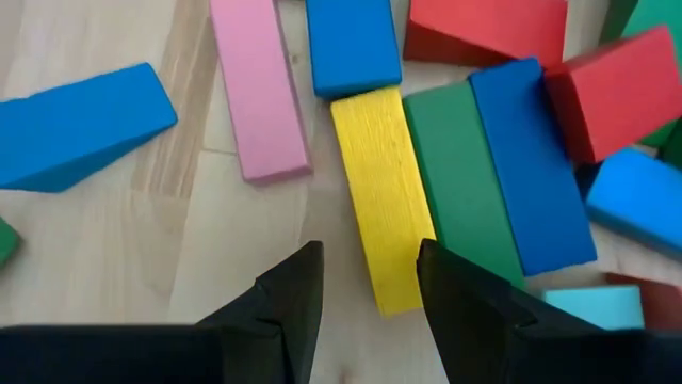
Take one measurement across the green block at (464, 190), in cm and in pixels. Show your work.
Real size ≈ 2.4 cm
Edges: (427, 201), (497, 182)
Size in pixels = sqrt((497 - 427)^2 + (201 - 182)^2) = 73 px
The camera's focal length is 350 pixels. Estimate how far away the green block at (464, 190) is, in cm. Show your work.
Depth = focal length * real size / size in pixels = 350 * 2.4 / 73 = 11.5 cm
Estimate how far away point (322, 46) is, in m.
0.12
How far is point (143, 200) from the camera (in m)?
0.14
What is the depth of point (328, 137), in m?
0.14
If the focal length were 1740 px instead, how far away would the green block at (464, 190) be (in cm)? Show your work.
Depth = focal length * real size / size in pixels = 1740 * 2.4 / 73 = 57.2 cm
